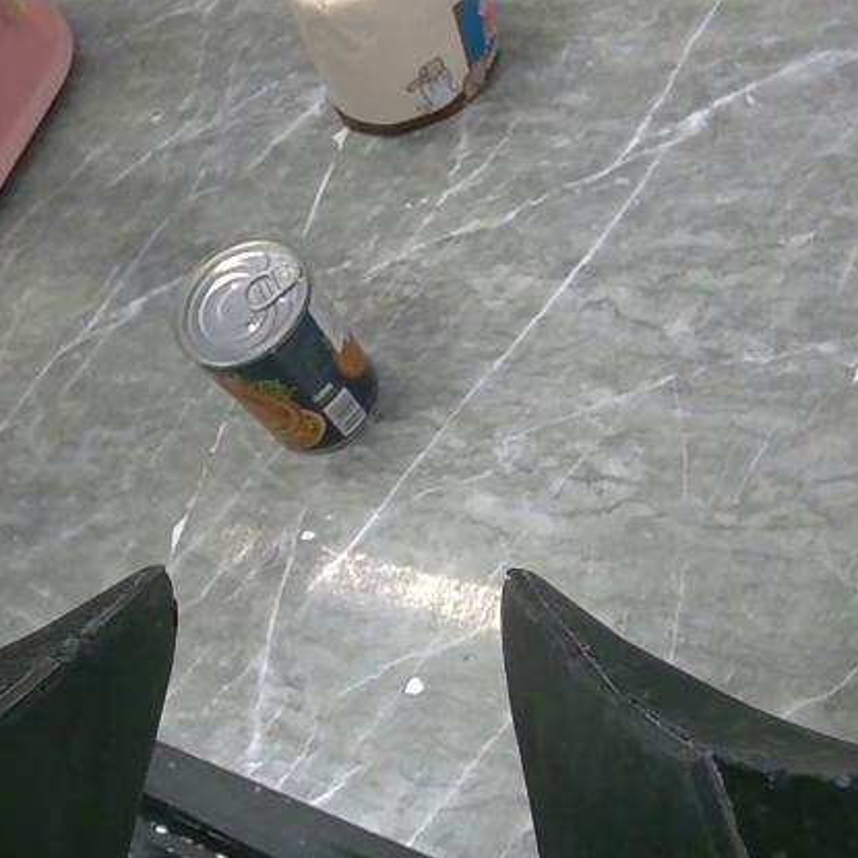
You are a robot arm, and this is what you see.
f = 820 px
* **the tin can estimated length:** 124 mm
* **the tin can - width:** 67 mm
* **the cream-wrapped roll vs the tin can nearer camera:** the tin can
* **distance from the cream-wrapped roll seen at (400, 60) to the tin can seen at (257, 323):** 221 mm
